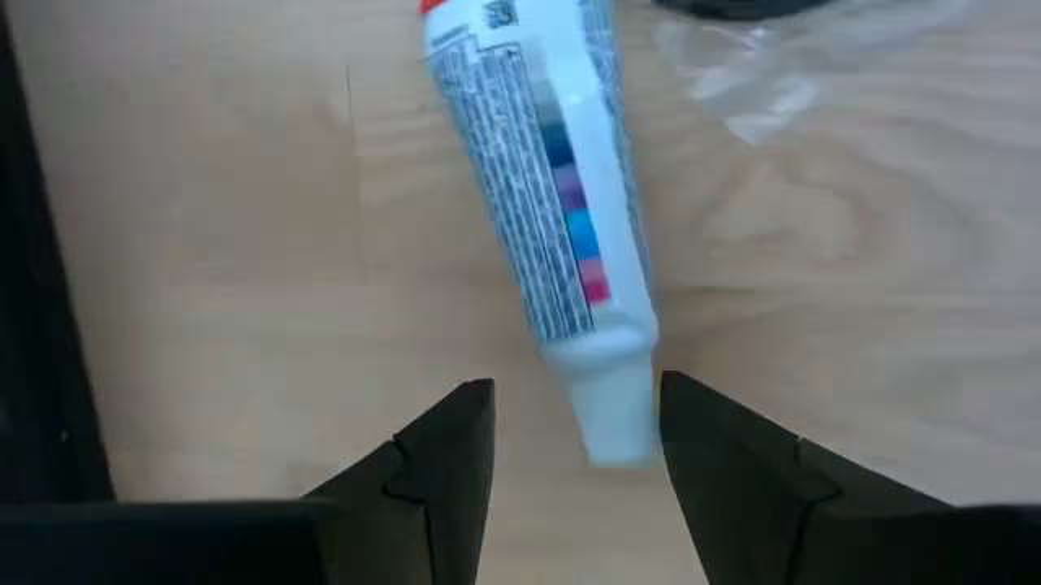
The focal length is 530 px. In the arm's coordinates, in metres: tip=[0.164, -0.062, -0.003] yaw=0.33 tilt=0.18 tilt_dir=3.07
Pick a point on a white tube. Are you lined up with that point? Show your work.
White tube: pixel (558, 111)
Spot straight below the gripper: (575, 376)
Offset right in the image ≈ -0.002 m
Offset up in the image ≈ 0.053 m
Image right, in the arm's axes = (cos(yaw), sin(yaw)) = (cos(0.33), sin(0.33)) = (0.946, 0.324)
Image up, in the arm's axes = (-sin(yaw), cos(yaw)) = (-0.324, 0.946)
Move = offset right * image right + offset up * image up = -0.002 * (0.946, 0.324) + 0.053 * (-0.324, 0.946) = (-0.019, 0.049) m
Target = tip + move = (0.164, -0.062) + (-0.019, 0.049) = (0.145, -0.013) m
Distance to move = sqrt((-0.019)^2 + 0.049^2) = 0.053 m
Lined up (within 0.02 m)? 0.053 >= 0.02, so no
